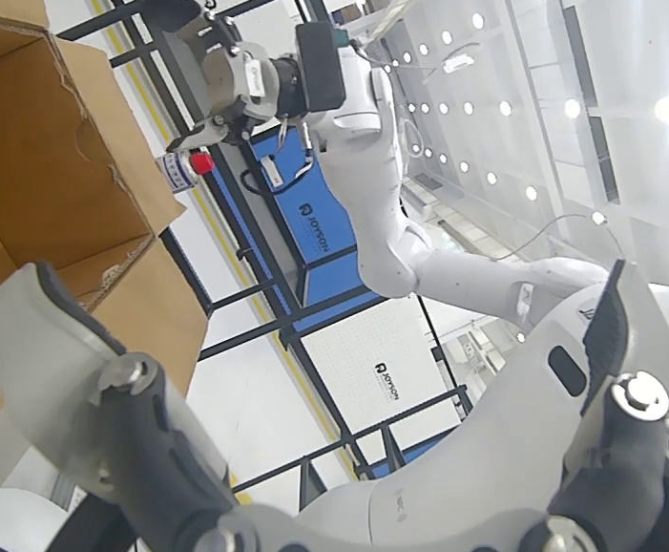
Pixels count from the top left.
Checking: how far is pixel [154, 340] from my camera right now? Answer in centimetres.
43 centimeters
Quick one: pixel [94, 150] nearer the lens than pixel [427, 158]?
yes
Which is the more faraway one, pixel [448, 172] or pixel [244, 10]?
pixel [448, 172]
